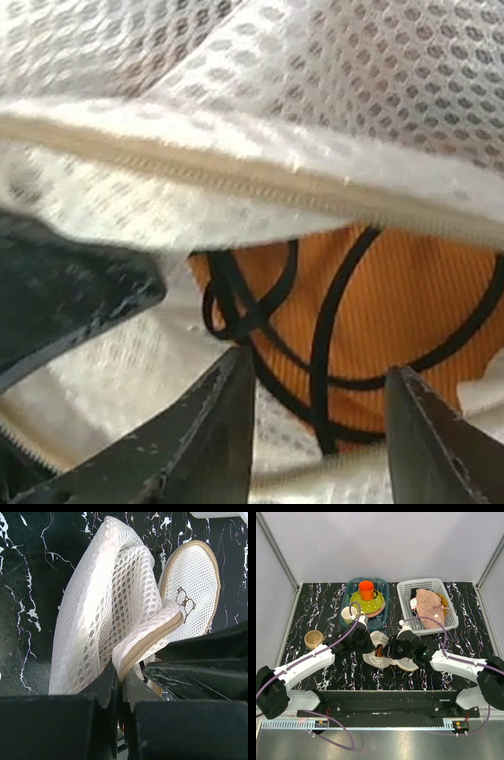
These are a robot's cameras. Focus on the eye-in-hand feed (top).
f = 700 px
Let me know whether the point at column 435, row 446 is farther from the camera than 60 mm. yes
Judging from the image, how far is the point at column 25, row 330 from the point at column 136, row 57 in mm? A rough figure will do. around 56 mm
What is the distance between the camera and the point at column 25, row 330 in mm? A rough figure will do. around 136 mm
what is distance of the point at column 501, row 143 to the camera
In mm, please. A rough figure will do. around 166 mm
